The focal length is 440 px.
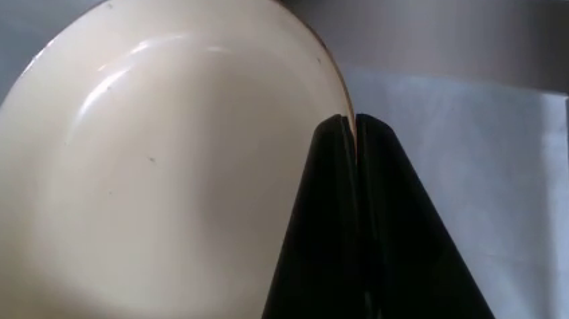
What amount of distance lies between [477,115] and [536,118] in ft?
0.299

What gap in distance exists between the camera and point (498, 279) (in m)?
0.673

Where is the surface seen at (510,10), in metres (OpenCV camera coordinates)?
(0.318, -0.211, 0.584)

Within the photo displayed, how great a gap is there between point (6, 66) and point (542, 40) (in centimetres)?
80.9

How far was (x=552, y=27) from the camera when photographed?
565 millimetres

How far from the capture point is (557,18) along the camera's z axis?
0.563 meters

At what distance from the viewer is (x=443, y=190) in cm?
71.1

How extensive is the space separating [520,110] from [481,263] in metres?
0.256

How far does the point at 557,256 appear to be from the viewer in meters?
0.647

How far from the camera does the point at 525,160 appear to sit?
0.675 metres

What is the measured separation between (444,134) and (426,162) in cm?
5.7

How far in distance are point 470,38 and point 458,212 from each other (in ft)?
0.917

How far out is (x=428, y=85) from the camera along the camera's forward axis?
734 mm

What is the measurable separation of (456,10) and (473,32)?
1.62 inches

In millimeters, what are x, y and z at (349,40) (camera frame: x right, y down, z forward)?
(101, -184, 666)

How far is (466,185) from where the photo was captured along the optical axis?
0.701 metres

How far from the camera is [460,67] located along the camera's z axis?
61.1cm

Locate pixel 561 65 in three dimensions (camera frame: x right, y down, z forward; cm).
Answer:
(37.8, -12.9, 56.2)
